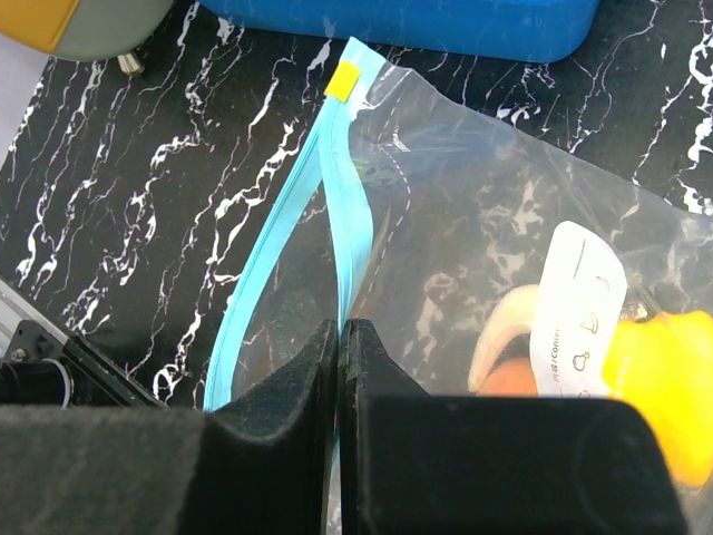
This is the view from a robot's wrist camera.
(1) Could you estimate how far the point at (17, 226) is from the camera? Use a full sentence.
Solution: Measured from the camera, the point at (17, 226) is 57.5cm away.
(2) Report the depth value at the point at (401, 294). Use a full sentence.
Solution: The point at (401, 294) lies at roughly 33.6cm from the camera.
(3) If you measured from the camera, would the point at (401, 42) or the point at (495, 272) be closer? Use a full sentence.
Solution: For the point at (401, 42) versus the point at (495, 272), closer to the camera is the point at (495, 272).
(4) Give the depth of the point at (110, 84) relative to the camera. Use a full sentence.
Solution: The z-distance from the camera to the point at (110, 84) is 54.2cm.
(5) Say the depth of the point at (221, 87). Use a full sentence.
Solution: The distance from the camera to the point at (221, 87) is 47.2cm.
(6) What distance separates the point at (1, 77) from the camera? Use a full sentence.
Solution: The camera is separated from the point at (1, 77) by 60.1cm.
